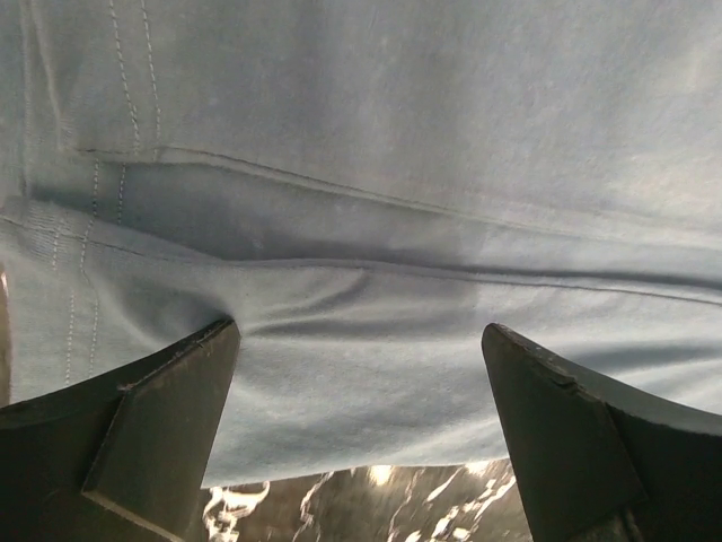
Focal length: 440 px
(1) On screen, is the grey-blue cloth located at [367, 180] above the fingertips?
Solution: Yes.
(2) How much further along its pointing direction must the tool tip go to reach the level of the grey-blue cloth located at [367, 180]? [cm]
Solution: 3.0 centimeters.
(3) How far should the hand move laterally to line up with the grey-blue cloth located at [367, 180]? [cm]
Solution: 0.3 centimeters to the right.
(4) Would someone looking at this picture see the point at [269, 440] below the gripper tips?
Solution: Yes.
